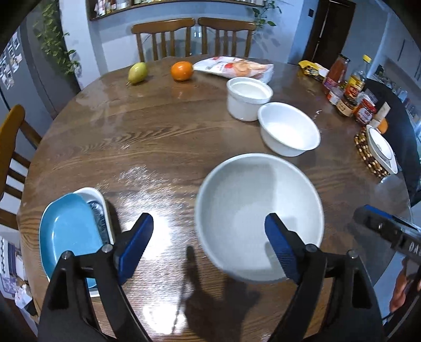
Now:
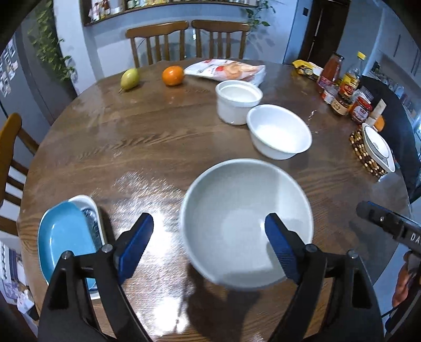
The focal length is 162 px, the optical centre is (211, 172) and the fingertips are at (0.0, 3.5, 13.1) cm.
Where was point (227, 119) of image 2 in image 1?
[237, 115]
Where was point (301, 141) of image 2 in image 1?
[309, 139]
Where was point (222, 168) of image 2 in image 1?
[236, 162]
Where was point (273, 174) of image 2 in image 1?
[286, 170]
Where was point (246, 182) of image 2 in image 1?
[259, 177]
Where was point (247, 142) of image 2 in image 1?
[257, 138]
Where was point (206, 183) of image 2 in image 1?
[220, 177]
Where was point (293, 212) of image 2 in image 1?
[305, 209]
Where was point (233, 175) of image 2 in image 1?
[247, 170]
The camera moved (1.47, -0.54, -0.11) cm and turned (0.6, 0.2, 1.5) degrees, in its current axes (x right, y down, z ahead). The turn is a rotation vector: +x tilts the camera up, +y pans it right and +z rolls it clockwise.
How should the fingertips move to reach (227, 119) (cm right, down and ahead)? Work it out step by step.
Same point in image 1: (237, 115)
Lens distortion: small
Corrected for the turn = (237, 115) rotated by (-0.6, -0.2, -1.5) degrees = (235, 116)
Shift in x = 235 - 227 = 8 px, too small to triangulate
Depth ~ 29.1 cm
Right of the camera ~ 3.0 cm
Down from the camera ~ -9.9 cm
From the fingertips = (right, down, depth) - fingertips = (3.0, -9.9, 29.1) - (0.0, 3.5, 13.1) = (3.0, -13.4, 16.0) cm
Between the fingers? no
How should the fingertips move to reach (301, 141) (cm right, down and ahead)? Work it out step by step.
Same point in image 1: (309, 139)
Lens distortion: too large to triangulate
Depth ~ 25.1 cm
Right of the camera ~ 15.9 cm
Down from the camera ~ -5.5 cm
From the fingertips = (right, down, depth) - fingertips = (15.9, -5.5, 25.1) - (0.0, 3.5, 13.1) = (15.9, -9.0, 12.0) cm
Between the fingers? no
